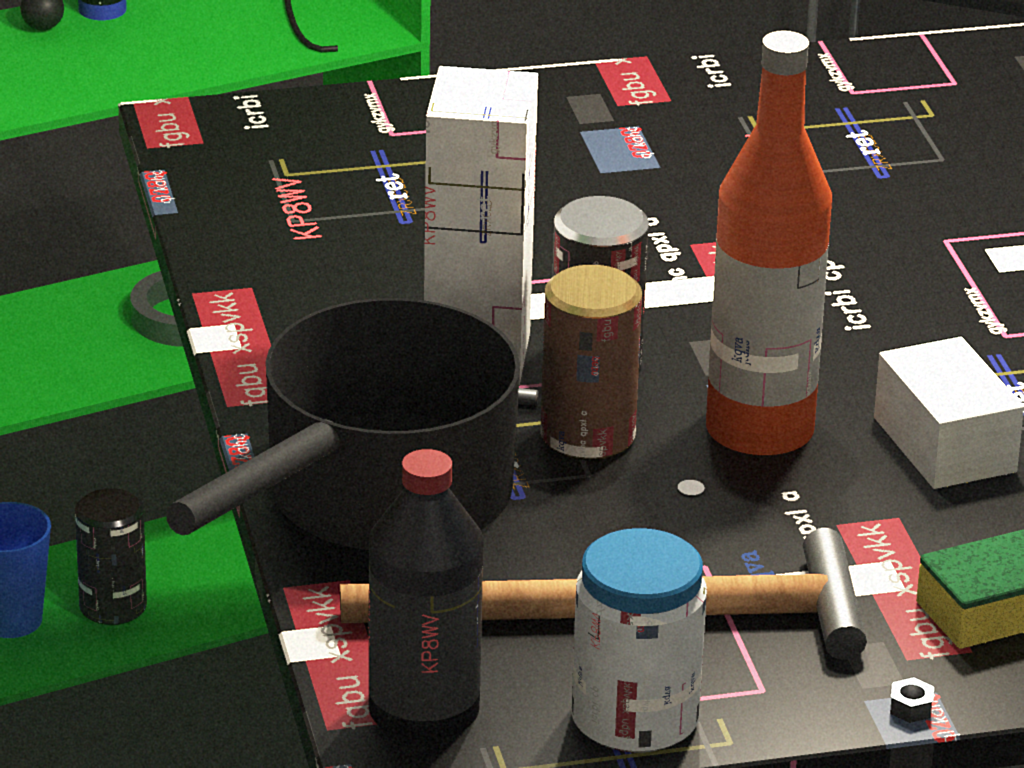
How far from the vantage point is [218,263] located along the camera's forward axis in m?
2.94

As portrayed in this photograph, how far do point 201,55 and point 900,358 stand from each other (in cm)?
103.4

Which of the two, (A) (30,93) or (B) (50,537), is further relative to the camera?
(B) (50,537)

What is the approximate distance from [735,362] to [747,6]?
2377 millimetres

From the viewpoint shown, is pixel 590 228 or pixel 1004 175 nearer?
pixel 590 228

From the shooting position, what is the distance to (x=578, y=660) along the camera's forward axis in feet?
8.00

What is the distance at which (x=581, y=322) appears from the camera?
266.4 centimetres

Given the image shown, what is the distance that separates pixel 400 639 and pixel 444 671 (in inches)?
1.40

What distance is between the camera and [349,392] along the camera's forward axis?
2747mm

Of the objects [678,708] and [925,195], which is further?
[925,195]

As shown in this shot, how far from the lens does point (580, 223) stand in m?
2.76

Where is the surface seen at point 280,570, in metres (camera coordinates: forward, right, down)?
(2.609, -0.152, 0.123)

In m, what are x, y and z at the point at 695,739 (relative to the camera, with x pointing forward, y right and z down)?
(2.465, 0.114, 0.221)

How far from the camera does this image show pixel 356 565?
8.581 feet

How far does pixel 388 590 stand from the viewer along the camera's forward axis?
7.897ft

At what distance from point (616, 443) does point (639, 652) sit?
1.118 ft

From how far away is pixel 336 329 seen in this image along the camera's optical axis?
2.72m
